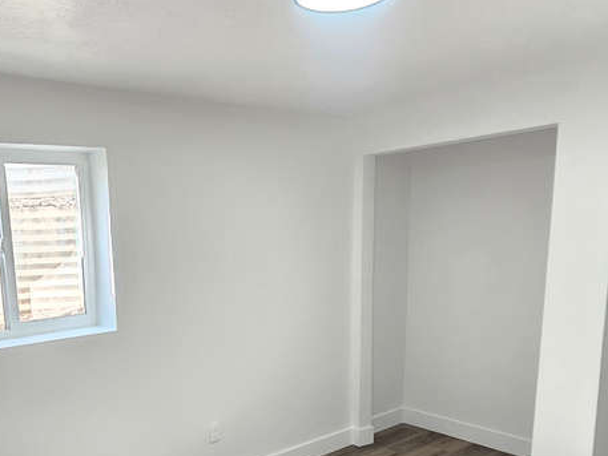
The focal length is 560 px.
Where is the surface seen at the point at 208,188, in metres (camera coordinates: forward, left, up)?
(3.18, 0.56, 0.21)

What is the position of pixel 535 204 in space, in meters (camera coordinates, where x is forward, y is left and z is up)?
(3.96, -1.44, 0.10)

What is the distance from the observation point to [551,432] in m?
3.14

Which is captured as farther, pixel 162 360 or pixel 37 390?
pixel 162 360

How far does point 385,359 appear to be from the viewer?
4402 mm

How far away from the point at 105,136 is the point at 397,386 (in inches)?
120

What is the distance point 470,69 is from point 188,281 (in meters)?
1.74

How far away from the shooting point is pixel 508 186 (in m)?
4.08

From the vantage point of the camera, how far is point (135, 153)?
9.32ft

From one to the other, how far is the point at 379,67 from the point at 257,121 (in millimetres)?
932

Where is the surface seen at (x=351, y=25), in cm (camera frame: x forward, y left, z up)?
(216, -14, 68)

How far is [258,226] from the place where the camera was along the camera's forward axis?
3453 millimetres

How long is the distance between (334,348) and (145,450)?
159cm

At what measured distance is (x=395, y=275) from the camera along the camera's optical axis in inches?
176

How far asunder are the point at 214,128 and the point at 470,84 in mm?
1382

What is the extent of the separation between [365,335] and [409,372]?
0.78 m

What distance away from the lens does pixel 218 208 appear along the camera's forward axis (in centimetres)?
322

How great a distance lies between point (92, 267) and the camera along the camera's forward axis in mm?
2791

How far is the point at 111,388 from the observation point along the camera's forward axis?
268cm

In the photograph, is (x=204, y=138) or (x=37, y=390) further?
(x=204, y=138)

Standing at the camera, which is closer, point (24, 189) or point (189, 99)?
point (24, 189)
